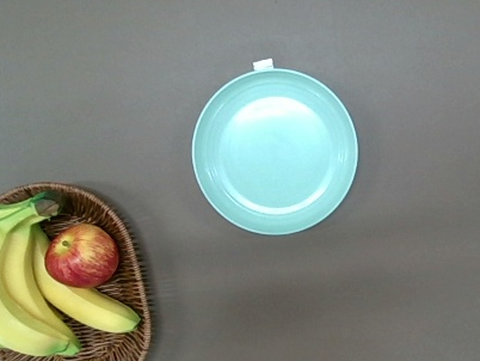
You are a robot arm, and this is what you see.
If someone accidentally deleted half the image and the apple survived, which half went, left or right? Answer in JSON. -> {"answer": "right"}
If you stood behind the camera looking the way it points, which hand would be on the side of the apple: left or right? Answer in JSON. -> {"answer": "left"}
